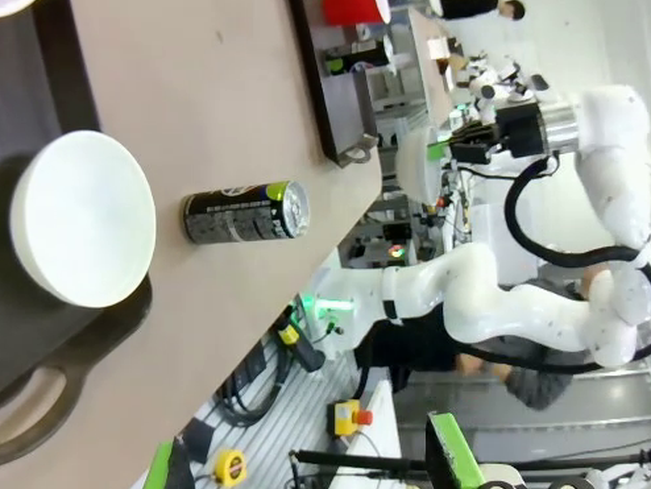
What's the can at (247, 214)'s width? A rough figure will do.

5 cm

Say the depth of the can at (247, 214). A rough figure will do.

41 cm

